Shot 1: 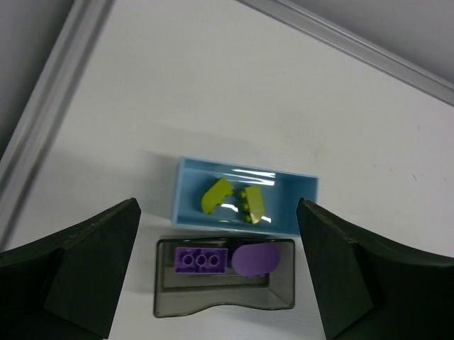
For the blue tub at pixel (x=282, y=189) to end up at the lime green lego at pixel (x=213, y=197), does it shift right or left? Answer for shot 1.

Left.

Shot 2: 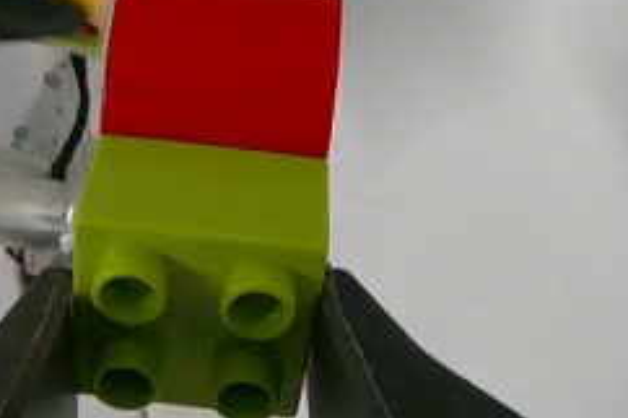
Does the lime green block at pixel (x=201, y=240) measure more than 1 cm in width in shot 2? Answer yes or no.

Yes.

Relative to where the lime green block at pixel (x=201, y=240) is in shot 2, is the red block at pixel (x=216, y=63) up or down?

Up.

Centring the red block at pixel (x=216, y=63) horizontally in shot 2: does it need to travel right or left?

Right.

